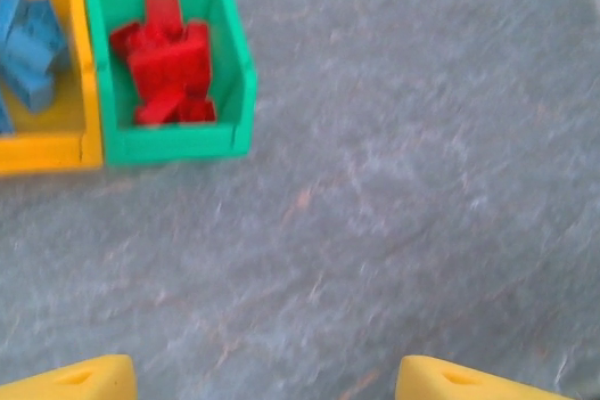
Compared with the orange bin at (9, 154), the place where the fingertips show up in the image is lower.
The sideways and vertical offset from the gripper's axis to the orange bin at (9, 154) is 188 mm to the left and 33 mm down.
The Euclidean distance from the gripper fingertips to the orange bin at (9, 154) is 305 mm.
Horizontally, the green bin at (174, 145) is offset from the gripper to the left.
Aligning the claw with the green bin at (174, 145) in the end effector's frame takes 75 mm to the left and 40 mm down.
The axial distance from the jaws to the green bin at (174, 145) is 282 mm.
